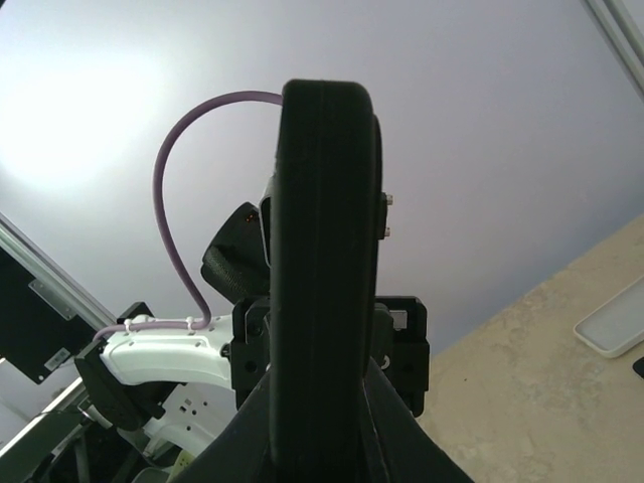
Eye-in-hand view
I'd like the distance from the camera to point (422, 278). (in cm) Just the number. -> 75.1
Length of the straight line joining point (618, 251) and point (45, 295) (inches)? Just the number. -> 42.5
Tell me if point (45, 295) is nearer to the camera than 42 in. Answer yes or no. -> yes
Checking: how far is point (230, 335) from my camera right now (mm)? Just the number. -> 352
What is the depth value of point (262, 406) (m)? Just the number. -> 0.067
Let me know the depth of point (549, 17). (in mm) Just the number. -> 606
